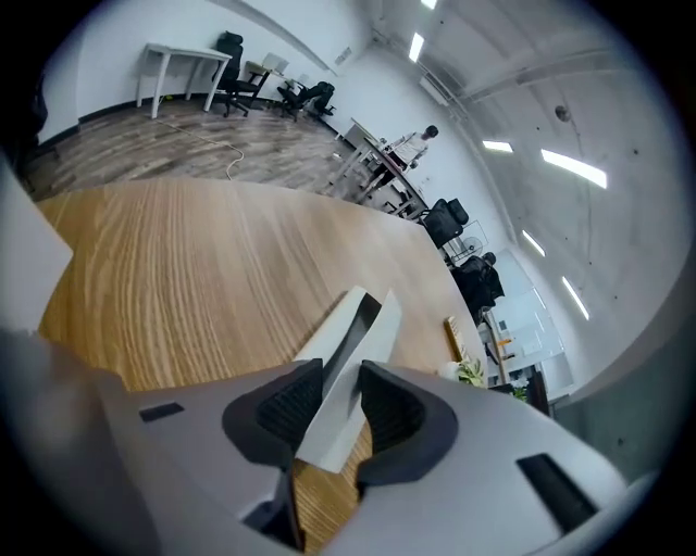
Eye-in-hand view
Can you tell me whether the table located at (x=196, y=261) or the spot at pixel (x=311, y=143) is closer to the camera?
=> It looks like the table located at (x=196, y=261) is nearer.
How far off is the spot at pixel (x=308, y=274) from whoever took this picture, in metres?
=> It's roughly 0.180m from the lens.
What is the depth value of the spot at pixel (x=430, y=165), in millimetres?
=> Roughly 3854mm.
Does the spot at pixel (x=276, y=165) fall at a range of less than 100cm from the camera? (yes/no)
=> No
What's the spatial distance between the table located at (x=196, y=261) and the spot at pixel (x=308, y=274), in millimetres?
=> Close to 110mm.
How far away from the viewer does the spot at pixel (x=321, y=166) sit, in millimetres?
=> Depth: 2235mm.
